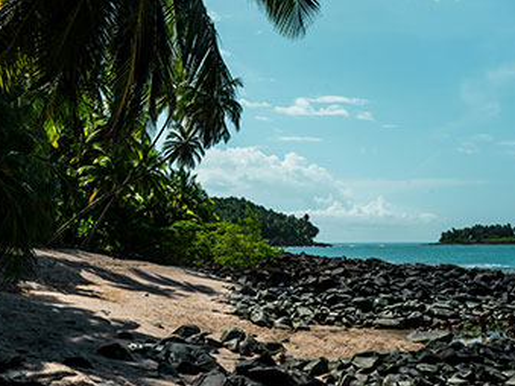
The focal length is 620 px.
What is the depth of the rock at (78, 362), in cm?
705.5
